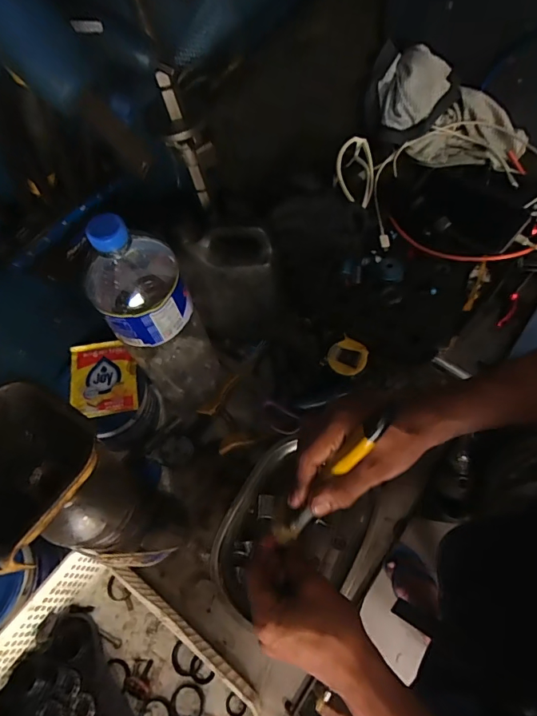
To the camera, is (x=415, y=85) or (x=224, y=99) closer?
(x=224, y=99)

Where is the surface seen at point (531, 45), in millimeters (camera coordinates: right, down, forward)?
(342, -407, 580)

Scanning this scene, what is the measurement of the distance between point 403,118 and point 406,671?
123.6 cm

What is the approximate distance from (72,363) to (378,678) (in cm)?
44.8

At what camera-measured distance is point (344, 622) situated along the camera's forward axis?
0.368 metres

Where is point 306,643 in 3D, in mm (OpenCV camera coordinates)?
(30, 228, 356)

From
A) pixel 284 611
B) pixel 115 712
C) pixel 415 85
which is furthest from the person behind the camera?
pixel 415 85

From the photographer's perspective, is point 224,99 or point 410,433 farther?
point 224,99

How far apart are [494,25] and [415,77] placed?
0.102 m

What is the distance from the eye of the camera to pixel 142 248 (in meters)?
0.441

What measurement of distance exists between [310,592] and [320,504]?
0.078 m

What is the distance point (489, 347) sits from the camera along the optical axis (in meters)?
0.602

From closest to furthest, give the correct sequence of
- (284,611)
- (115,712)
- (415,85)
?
(284,611) → (115,712) → (415,85)

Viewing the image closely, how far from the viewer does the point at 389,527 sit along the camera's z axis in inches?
20.54

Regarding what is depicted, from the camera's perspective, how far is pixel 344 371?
1.909 feet

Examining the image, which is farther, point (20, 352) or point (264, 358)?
point (264, 358)

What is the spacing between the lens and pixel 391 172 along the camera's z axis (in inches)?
26.60

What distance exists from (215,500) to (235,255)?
0.300m

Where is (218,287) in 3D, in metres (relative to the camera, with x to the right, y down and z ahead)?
(-0.061, -0.086, 0.541)

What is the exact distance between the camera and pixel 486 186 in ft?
2.007

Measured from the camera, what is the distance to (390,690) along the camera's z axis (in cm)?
33.8

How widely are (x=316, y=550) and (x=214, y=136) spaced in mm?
470

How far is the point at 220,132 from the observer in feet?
1.562
